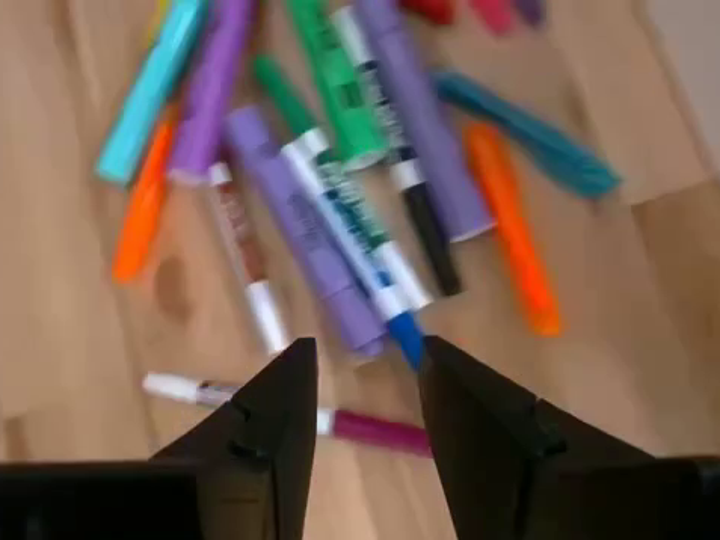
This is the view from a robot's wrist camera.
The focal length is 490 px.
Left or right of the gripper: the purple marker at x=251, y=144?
The answer is left.
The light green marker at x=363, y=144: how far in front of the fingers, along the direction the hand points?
11.4cm more.
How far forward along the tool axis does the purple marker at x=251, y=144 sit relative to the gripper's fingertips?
About 12.4cm.
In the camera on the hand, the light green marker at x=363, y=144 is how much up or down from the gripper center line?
Estimate: 3.4cm up.
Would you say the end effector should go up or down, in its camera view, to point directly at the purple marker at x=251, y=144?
It's up.
